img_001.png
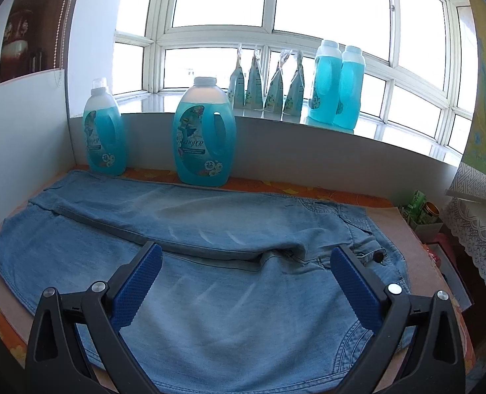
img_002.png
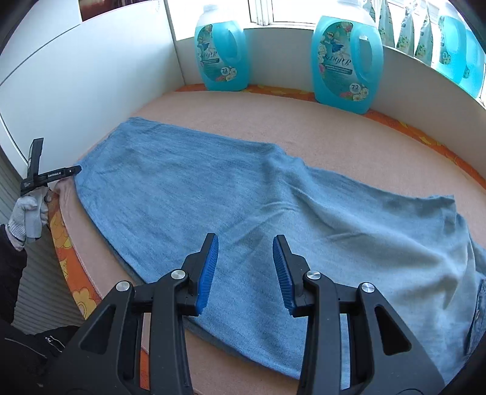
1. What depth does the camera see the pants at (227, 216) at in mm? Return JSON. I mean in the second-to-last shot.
{"estimate_mm": 423}
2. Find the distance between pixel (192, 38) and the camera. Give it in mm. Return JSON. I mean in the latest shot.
{"estimate_mm": 448}
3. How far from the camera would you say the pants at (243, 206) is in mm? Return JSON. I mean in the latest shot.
{"estimate_mm": 210}
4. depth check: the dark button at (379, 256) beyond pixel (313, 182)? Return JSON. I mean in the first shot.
{"estimate": false}
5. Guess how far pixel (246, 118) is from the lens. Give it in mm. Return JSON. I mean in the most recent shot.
{"estimate_mm": 346}
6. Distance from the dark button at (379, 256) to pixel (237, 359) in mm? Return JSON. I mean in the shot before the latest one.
{"estimate_mm": 305}
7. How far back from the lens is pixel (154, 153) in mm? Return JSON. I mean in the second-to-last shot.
{"estimate_mm": 565}
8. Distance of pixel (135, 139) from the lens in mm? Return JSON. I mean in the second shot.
{"estimate_mm": 347}
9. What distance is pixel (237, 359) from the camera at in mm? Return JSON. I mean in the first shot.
{"estimate_mm": 183}
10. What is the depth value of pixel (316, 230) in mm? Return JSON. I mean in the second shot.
{"estimate_mm": 180}
